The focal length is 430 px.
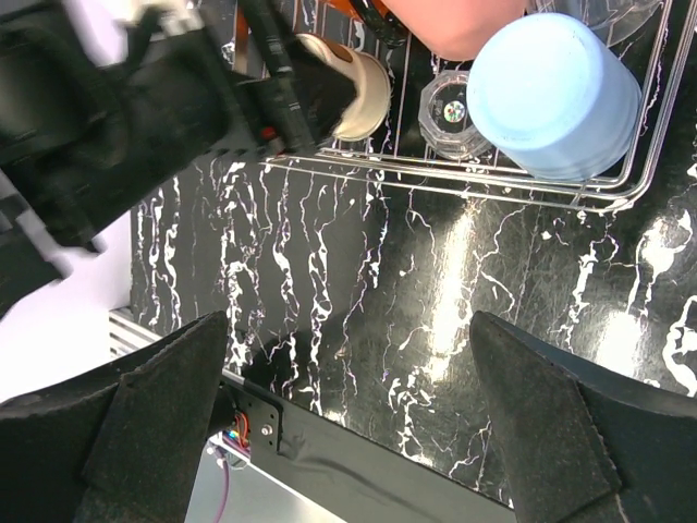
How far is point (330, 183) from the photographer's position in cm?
45.3

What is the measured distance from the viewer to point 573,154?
0.221 metres

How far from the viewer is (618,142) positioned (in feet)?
0.826

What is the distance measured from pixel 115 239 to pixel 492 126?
69.1cm

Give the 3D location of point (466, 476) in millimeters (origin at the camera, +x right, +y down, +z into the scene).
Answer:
(112, 208, 418)

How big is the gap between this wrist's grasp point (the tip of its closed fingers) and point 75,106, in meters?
0.144

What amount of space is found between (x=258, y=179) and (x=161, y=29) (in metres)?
0.265

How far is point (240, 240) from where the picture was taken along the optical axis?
1.773 ft

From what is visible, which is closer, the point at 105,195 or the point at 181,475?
the point at 181,475

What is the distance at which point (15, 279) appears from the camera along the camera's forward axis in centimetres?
19.1

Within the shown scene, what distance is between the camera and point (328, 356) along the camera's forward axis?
0.492 m

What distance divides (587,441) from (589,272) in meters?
0.296

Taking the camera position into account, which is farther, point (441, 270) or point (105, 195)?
point (441, 270)

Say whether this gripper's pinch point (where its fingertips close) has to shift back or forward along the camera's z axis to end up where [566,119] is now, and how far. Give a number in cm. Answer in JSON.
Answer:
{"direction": "forward", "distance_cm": 3.9}

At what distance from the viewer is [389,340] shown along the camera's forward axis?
443 mm

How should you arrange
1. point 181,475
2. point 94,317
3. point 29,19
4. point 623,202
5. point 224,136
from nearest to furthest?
point 181,475, point 29,19, point 224,136, point 623,202, point 94,317

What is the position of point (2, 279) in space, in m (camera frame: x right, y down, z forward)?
(-0.154, 0.006, 0.185)

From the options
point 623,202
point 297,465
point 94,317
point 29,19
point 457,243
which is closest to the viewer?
point 29,19

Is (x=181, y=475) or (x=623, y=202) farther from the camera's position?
(x=623, y=202)

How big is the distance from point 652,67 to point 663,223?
0.357 feet

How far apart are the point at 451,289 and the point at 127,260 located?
1.834 feet

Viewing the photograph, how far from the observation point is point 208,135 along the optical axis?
251mm

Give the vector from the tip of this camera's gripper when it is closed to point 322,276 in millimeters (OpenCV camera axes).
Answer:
(-32, -8, 328)

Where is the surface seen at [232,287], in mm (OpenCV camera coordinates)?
(-159, 28, 562)

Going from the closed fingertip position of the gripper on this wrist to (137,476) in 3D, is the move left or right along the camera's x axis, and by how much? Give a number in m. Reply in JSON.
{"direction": "left", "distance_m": 0.043}

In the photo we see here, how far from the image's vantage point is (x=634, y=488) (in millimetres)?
64

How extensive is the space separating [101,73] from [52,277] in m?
0.099
